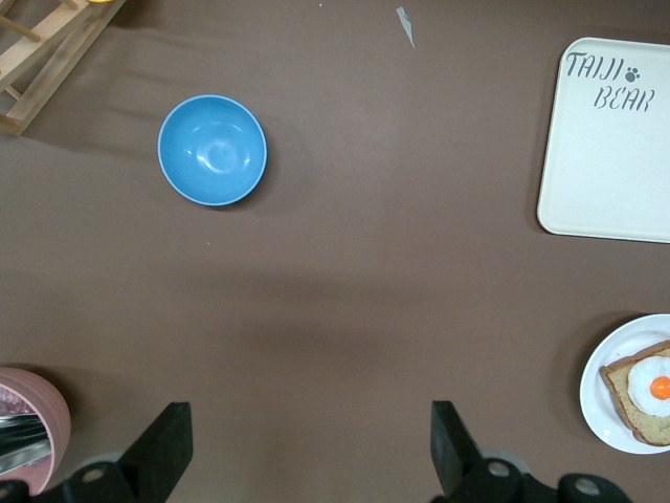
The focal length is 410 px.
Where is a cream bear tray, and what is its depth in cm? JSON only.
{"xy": [605, 178], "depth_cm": 57.4}
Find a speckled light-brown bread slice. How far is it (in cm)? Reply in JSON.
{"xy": [650, 430], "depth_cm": 57.6}
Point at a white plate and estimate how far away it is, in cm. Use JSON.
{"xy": [647, 330], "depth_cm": 59.3}
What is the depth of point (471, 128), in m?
0.558
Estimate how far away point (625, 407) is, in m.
0.580
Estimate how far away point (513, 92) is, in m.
0.553
